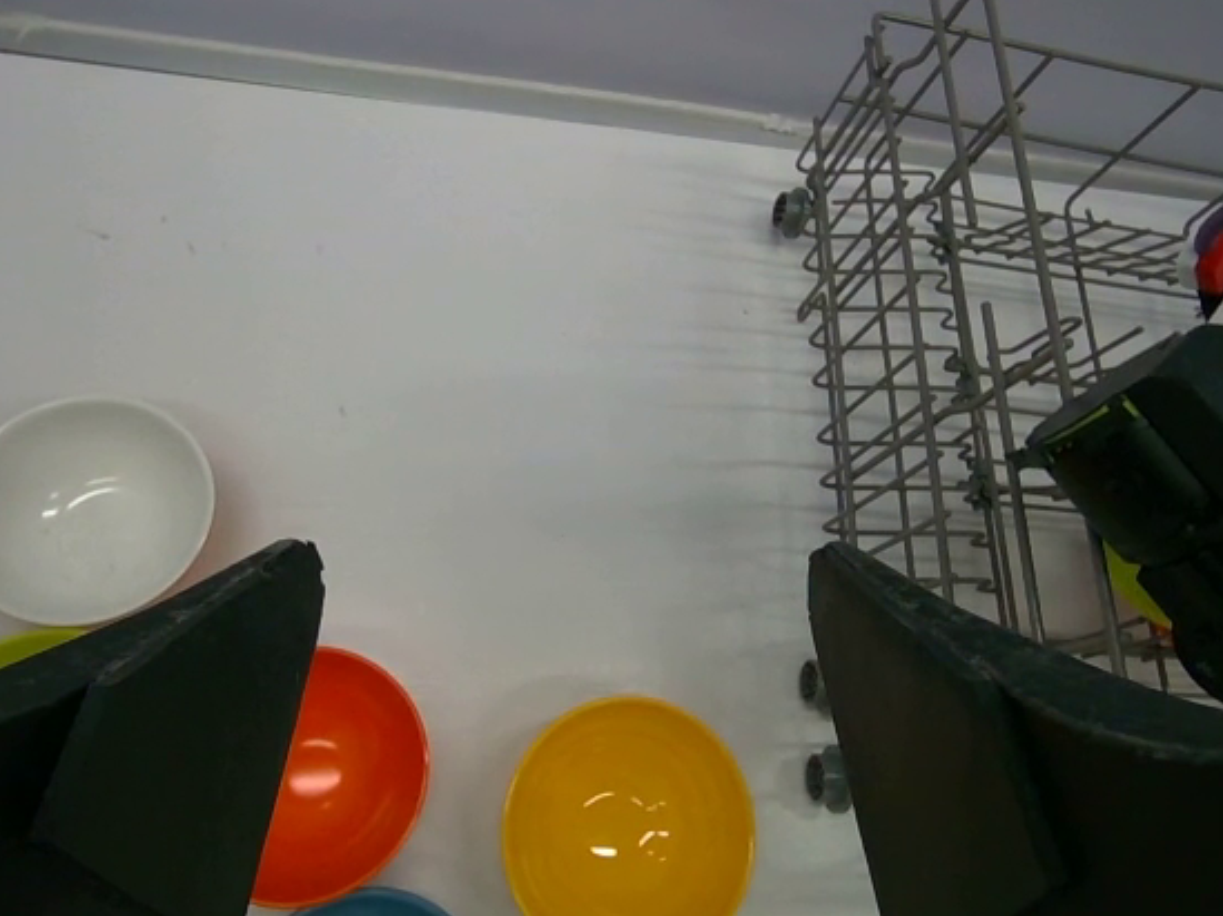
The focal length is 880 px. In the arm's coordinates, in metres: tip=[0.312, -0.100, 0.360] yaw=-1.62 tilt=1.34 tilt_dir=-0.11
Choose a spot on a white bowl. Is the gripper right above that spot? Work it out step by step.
White bowl: pixel (83, 504)
Going straight down, the gripper lands at: (449, 768)
Offset right in the image ≈ -0.197 m
Offset up in the image ≈ 0.124 m
Image right, in the arm's axes = (cos(yaw), sin(yaw)) = (cos(-1.62), sin(-1.62)) = (-0.049, -0.999)
Image up, in the arm's axes = (-sin(yaw), cos(yaw)) = (0.999, -0.049)
Move = offset right × image right + offset up × image up = -0.197 × (-0.049, -0.999) + 0.124 × (0.999, -0.049) = (0.134, 0.191) m
Goal = tip + move = (0.312, -0.100) + (0.134, 0.191) = (0.446, 0.091) m
Length of the move = √(0.134² + 0.191²) = 0.233 m
Lined up (within 0.02 m)? 0.233 ≥ 0.02, so no
